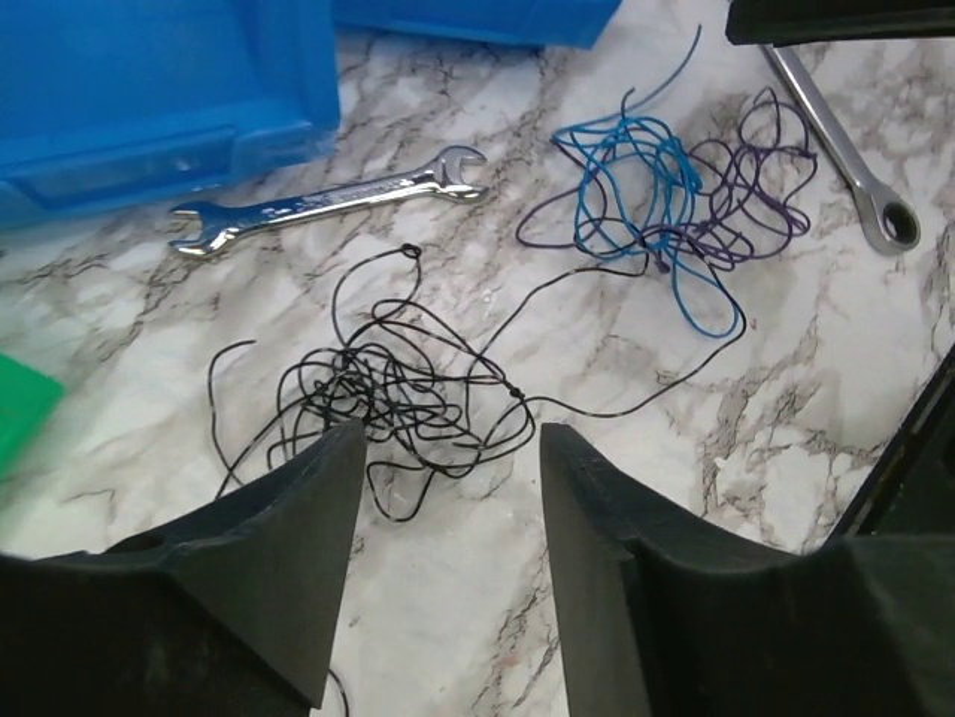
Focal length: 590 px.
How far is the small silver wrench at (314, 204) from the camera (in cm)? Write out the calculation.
Actual span: about 12.2 cm
Edge pixels: (201, 228), (461, 174)
Span in pixels = sqrt((461 - 201)^2 + (228 - 174)^2) = 266 px
Distance from the camera = focal length * actual span / span in pixels = 590 * 12.2 / 266 = 27.1 cm
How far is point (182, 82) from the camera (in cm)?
25.3
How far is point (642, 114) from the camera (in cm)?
33.7
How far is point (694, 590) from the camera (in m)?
0.047
